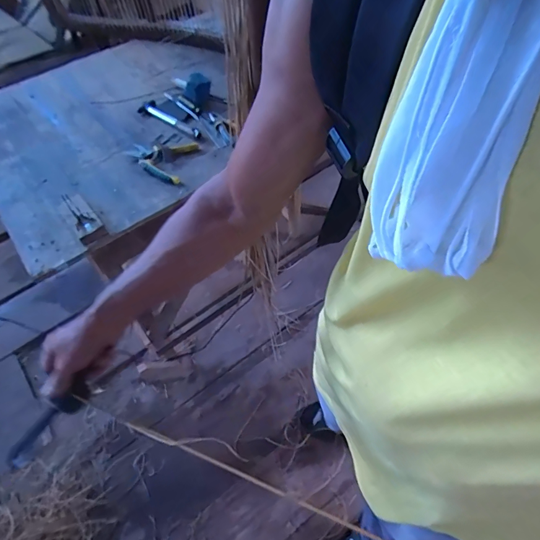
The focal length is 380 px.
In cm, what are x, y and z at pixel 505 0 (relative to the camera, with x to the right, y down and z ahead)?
(8.1, -9.2, 13.0)

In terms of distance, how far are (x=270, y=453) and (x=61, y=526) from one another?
0.62 meters

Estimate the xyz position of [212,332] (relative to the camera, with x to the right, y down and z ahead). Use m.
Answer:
(-0.203, 0.221, 1.331)

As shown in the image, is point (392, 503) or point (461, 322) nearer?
point (461, 322)

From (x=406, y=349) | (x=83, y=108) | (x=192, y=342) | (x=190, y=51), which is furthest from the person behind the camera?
(x=192, y=342)

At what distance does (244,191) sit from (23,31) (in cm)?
203.3

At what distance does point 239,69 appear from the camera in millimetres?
821

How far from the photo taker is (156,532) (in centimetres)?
108.1

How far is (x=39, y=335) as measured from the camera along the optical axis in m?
1.39

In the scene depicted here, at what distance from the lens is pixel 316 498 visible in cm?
111.8

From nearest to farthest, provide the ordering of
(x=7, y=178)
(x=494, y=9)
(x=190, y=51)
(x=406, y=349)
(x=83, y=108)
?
(x=494, y=9), (x=406, y=349), (x=7, y=178), (x=83, y=108), (x=190, y=51)

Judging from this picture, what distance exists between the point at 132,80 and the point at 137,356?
881mm

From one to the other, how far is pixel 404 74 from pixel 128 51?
1.20 metres

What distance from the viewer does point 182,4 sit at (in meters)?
1.34

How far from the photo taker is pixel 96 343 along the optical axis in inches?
19.15

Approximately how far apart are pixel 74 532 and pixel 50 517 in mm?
80

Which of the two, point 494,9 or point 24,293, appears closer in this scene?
point 494,9

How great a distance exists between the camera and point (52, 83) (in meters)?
1.05

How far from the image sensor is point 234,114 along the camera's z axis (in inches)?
34.90

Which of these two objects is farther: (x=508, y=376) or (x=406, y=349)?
(x=406, y=349)

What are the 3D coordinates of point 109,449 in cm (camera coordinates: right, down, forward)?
(-50.6, 56.5, 119.4)

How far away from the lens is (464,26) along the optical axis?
13.6 cm

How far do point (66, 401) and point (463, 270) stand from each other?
51.7 centimetres
